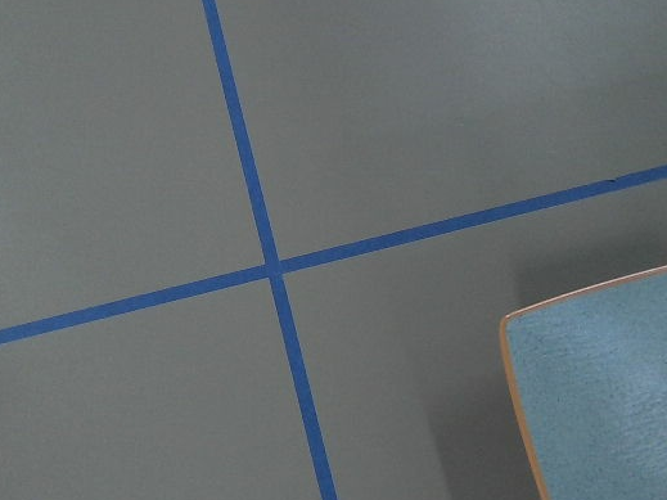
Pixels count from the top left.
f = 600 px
Question: Which one's further back, the surface at column 508, row 61 or the surface at column 55, row 437? Use a full sentence.
Answer: Comparing the surface at column 508, row 61 with the surface at column 55, row 437, the object at greater depth is the surface at column 508, row 61.

Question: Determine whether the surface at column 264, row 246 is positioned at a distance of less than 1 metre from the camera.
Answer: yes

Question: What is the depth value of the surface at column 558, row 321? (in m) Use a full sentence.
Answer: The distance from the camera to the surface at column 558, row 321 is 0.378 metres.

Question: Depth reading at the surface at column 252, row 381? (in m) Use a full sentence.
Answer: The distance between the lens and the surface at column 252, row 381 is 0.420 metres.

Question: What's the z-distance of the surface at column 183, row 365 from the camera? (in m) Use a full sentence.
Answer: The z-distance from the camera to the surface at column 183, row 365 is 0.421 metres.

Question: Tell me the distance between the surface at column 410, row 370 and the surface at column 183, row 365. (in m) Use a full sentence.
Answer: Measured in 3D, the distance from the surface at column 410, row 370 to the surface at column 183, row 365 is 0.161 metres.

